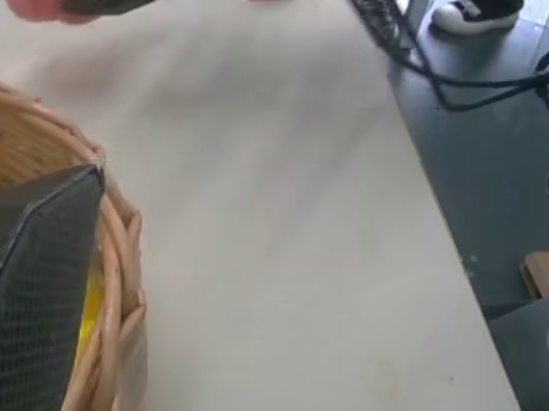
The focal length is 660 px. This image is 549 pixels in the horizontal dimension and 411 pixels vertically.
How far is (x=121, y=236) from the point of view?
201 mm

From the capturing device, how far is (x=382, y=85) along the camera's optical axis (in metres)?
0.423

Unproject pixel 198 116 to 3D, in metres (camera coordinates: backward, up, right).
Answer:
(-0.379, 0.052, -0.045)

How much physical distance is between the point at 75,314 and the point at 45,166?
179mm

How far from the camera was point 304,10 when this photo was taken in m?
0.470

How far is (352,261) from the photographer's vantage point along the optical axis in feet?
1.079

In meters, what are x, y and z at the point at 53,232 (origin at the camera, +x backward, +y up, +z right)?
(-0.080, -0.003, -0.027)

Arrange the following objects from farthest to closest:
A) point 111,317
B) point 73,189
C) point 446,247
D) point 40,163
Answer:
point 446,247, point 40,163, point 111,317, point 73,189

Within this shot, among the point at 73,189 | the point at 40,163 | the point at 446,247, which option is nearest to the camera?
the point at 73,189

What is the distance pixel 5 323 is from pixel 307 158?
0.310 meters

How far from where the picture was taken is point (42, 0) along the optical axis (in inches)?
13.43

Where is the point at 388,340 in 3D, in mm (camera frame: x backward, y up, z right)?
(-303, -60, 51)

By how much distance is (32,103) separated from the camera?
0.241 m

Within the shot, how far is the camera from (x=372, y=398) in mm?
283

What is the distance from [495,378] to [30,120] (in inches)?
8.84

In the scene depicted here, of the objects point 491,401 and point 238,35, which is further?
point 238,35

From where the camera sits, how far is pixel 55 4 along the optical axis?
1.130ft

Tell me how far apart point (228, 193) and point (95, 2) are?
0.416ft

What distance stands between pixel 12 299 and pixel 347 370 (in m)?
0.238

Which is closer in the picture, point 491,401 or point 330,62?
point 491,401

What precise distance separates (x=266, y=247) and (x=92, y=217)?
23.2cm

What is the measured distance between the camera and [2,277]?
66 millimetres

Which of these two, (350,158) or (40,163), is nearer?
(40,163)
